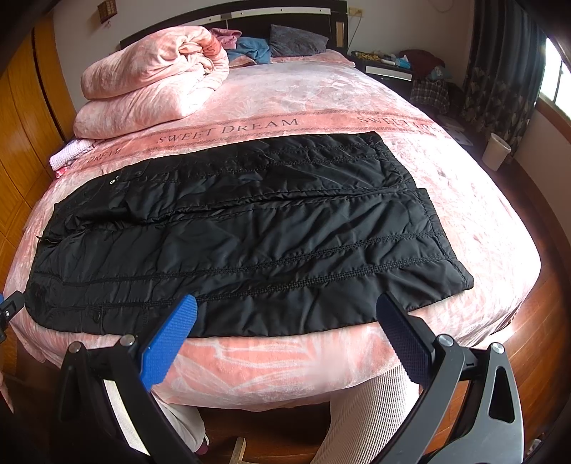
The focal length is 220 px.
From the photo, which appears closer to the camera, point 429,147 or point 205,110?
point 429,147

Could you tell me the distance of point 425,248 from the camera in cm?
26.4

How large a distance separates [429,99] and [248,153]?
84.04 inches

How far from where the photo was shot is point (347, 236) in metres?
0.29

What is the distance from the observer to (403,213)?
30.4cm

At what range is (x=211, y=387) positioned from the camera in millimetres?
196

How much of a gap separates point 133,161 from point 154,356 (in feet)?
2.01

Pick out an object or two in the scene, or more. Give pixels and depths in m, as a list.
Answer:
- pink bedspread (321, 107): 0.589 m

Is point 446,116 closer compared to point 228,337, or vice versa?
point 228,337

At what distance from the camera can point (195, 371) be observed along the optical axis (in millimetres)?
199

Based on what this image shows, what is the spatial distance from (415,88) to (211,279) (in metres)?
2.17

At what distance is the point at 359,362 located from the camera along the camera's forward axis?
0.684 ft

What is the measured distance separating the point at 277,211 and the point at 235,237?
0.07 m

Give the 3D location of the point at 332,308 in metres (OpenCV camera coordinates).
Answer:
(0.050, 0.082, 0.229)

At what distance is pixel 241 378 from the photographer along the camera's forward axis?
19.9cm

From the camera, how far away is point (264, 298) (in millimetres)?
246

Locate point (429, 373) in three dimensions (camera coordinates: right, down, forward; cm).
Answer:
(5.1, 5.0, 5.4)

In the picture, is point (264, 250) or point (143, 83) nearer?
point (264, 250)
